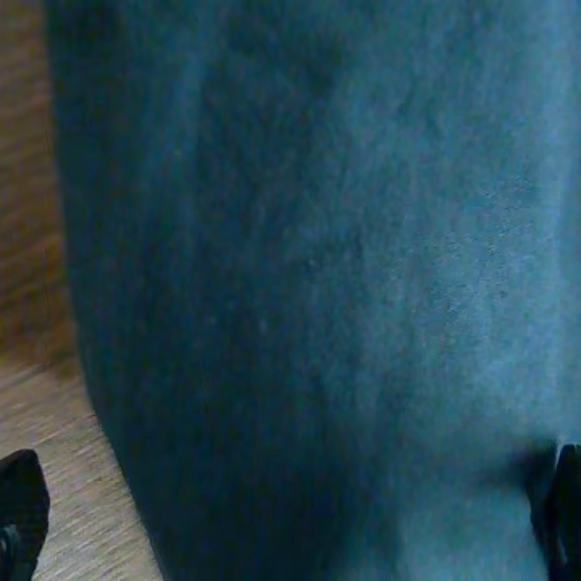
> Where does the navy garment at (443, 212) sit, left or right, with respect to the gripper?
Right.
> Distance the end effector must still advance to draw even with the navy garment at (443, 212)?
~6.1 cm.
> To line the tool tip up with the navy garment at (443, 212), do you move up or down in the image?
Up.
